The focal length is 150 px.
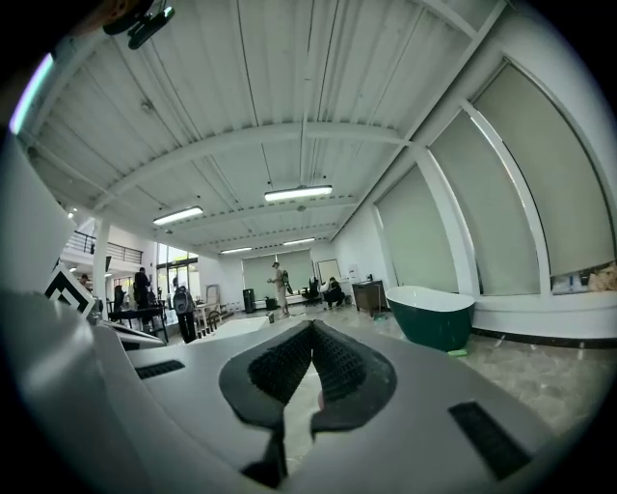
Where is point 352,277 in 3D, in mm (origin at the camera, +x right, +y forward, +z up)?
(1331, 4640, -1004)

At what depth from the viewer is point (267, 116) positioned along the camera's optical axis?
1.33 m

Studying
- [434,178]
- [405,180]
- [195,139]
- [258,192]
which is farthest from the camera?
[258,192]

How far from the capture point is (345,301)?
16.576ft

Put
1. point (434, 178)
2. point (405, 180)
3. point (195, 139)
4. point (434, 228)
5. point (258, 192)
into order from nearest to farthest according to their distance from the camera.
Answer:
point (195, 139) → point (434, 178) → point (434, 228) → point (405, 180) → point (258, 192)

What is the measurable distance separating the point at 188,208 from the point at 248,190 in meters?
1.20

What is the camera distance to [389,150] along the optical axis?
2.02 metres

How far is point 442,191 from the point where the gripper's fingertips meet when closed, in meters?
2.33

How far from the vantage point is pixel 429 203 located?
1.84 metres

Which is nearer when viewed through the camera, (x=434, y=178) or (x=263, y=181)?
(x=434, y=178)

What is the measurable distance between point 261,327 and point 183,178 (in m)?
2.69

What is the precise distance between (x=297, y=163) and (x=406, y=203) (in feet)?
6.79

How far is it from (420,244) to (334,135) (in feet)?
7.19

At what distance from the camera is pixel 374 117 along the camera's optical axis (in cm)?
149.7

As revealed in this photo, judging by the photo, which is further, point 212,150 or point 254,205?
point 254,205

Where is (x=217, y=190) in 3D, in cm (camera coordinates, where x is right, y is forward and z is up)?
(-179.3, 236.6, 107.1)

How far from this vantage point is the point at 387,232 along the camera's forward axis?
3.08 meters

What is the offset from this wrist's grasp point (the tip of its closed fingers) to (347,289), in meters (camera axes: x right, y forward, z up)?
(1.308, 5.012, -1.521)

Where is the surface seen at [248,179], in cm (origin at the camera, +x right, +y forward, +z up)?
(-114.1, 234.0, 120.1)

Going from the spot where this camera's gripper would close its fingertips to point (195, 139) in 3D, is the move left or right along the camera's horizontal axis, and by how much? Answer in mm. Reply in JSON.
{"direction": "left", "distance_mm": 1493}

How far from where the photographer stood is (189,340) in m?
2.44

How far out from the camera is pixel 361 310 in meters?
3.70

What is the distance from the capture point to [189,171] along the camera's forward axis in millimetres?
1730

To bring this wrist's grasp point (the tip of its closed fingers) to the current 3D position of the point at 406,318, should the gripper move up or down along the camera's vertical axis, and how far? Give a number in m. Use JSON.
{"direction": "down", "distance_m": 0.870}

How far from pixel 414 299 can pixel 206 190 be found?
3995 millimetres

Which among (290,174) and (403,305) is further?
(290,174)

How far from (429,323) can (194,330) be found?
436.7 centimetres
